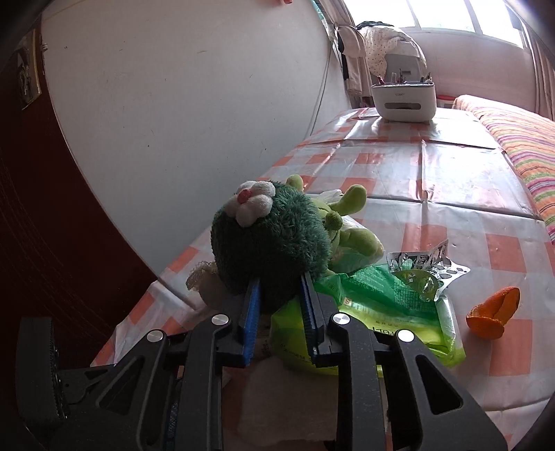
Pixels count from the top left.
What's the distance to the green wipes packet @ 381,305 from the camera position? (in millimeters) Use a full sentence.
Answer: The picture puts the green wipes packet @ 381,305 at a depth of 118 mm.
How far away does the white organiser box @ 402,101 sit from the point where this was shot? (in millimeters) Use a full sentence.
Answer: The z-distance from the camera to the white organiser box @ 402,101 is 445 mm.
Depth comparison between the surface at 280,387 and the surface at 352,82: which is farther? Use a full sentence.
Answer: Comparing the surface at 352,82 and the surface at 280,387, the more distant object is the surface at 352,82.
